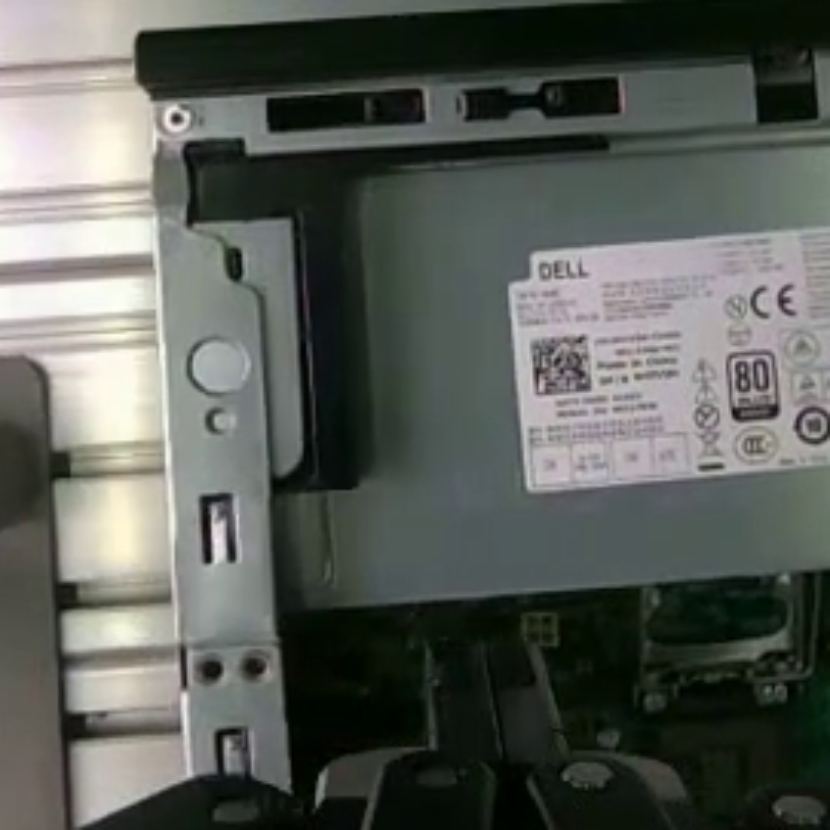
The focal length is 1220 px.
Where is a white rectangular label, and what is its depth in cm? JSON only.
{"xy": [718, 356], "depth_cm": 21.5}
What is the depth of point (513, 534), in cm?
21.3
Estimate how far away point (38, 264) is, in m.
0.37
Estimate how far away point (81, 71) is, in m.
0.37
